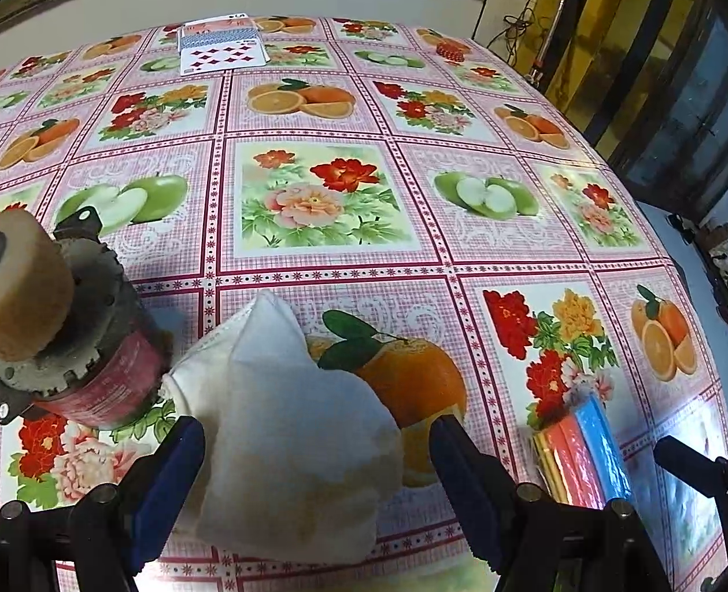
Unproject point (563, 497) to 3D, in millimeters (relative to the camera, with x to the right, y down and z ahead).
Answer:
(92, 84, 121)

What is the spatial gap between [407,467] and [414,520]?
0.88 inches

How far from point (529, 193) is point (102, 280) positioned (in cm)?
27.7

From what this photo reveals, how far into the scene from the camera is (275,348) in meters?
0.117

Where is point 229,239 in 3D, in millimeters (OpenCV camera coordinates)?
(-67, -29, 169)

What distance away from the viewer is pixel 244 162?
0.203m

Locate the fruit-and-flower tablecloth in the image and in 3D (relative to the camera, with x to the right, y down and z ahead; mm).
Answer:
(322, 201), at (-22, -54, 198)

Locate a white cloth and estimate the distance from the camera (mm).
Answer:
[288, 426], 92 mm

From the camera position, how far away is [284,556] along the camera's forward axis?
77mm

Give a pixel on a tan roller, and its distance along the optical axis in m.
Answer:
(10,285), 0.044 m

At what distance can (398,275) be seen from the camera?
0.592 ft

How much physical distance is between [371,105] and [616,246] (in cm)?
23.7

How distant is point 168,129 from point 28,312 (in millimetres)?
222

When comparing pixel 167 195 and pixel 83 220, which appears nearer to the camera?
pixel 83 220

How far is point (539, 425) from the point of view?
0.500 feet

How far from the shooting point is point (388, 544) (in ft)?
0.369

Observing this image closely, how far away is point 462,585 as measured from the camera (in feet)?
0.350

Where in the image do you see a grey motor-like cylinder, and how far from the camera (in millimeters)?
(103, 351), 77 millimeters

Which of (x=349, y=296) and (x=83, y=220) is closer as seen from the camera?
(x=83, y=220)

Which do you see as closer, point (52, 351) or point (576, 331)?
point (52, 351)

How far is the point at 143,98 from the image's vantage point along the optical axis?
9.42 inches
